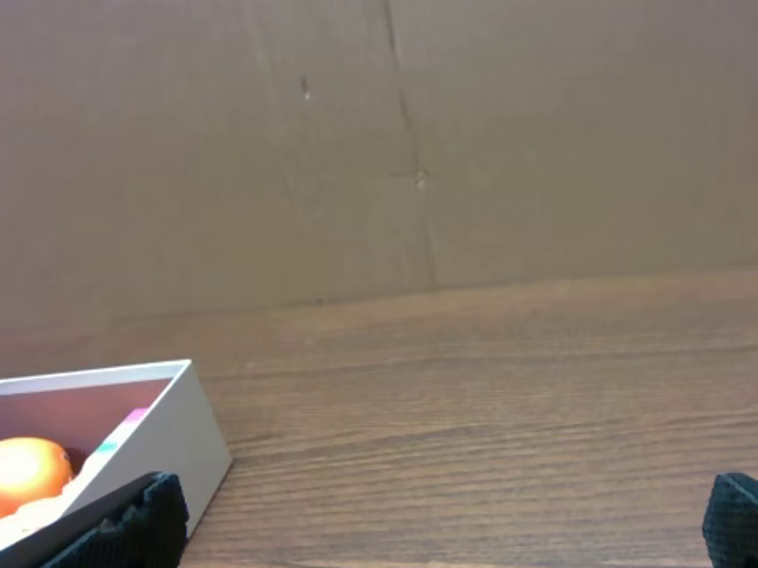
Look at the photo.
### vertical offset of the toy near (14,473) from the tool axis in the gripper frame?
down 0.177 m

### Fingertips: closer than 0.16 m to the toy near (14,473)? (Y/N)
N

